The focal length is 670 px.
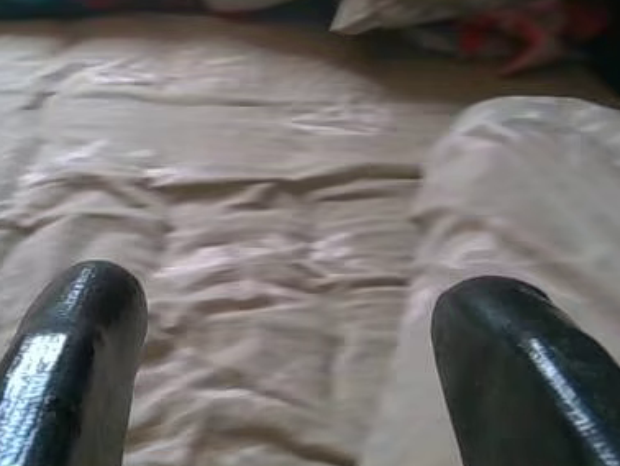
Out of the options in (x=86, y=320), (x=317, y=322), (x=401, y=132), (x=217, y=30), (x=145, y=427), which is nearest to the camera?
(x=86, y=320)

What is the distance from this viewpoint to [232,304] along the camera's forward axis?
22.05 inches

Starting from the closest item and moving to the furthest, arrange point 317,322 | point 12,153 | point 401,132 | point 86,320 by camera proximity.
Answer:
point 86,320 < point 317,322 < point 12,153 < point 401,132

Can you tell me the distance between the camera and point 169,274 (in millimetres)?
581

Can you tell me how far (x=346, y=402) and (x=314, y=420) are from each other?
0.034m

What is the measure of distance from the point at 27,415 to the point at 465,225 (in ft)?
1.598

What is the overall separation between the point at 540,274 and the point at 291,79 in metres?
0.522

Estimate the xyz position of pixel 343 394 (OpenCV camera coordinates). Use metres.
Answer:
(0.025, 0.124, 0.502)

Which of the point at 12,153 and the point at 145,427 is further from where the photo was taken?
the point at 12,153

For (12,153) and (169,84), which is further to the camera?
(169,84)

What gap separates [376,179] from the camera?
73.8 centimetres

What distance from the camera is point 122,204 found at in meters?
0.655

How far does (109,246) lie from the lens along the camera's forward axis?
0.602 m

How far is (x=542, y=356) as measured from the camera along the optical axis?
0.076 metres

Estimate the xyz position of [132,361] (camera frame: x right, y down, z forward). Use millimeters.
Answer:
(-27, 19, 96)

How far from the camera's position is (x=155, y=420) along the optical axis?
17.77 inches

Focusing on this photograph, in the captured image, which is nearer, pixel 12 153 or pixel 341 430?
pixel 341 430

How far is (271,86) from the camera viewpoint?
0.874m

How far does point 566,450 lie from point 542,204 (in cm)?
49.1

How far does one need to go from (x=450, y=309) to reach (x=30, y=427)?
6.4 centimetres

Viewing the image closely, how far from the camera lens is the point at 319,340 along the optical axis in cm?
54.4

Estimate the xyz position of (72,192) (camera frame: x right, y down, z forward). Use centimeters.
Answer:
(-24.4, -4.1, 66.3)

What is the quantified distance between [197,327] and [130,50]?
0.536 meters
